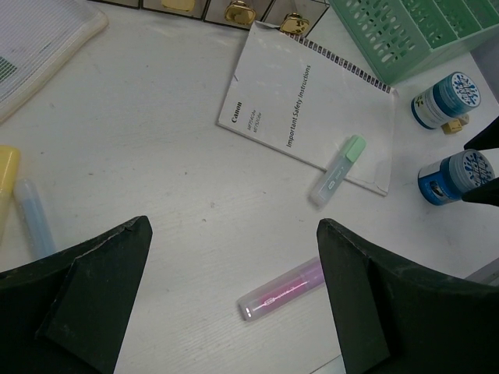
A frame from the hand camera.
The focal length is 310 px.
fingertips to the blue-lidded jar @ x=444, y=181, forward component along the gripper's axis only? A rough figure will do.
20 centimeters in the pointing direction.

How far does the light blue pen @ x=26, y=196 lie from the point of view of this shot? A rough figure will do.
I'd estimate 27 centimeters.

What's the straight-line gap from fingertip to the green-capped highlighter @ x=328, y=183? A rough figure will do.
The fingertips are 26 centimeters from the green-capped highlighter @ x=328, y=183.

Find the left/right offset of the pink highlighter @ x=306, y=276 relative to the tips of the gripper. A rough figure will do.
I'd say 7 centimeters right.

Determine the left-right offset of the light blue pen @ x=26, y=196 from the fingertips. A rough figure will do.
It comes to 19 centimeters left.

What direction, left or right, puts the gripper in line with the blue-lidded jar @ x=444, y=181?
My answer: right.

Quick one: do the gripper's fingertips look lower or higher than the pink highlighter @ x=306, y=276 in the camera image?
In the camera image, the gripper's fingertips appear higher than the pink highlighter @ x=306, y=276.

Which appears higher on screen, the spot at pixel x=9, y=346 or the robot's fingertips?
In the image, the robot's fingertips appear higher than the spot at pixel x=9, y=346.

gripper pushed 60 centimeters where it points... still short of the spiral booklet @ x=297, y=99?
no

